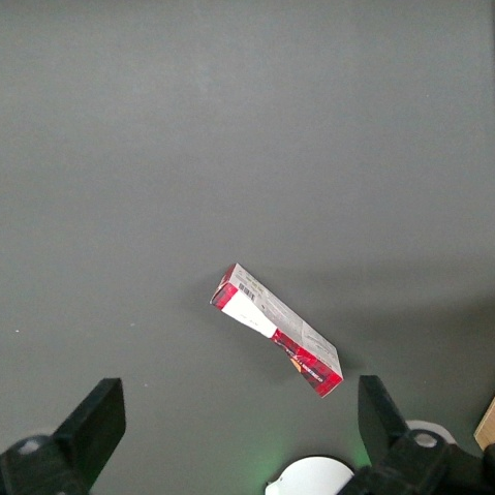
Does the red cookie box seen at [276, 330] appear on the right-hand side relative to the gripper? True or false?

True.

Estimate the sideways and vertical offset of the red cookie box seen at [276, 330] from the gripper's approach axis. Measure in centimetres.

2.6cm right / 11.1cm down.

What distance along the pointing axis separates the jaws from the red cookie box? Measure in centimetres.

About 35.5cm.

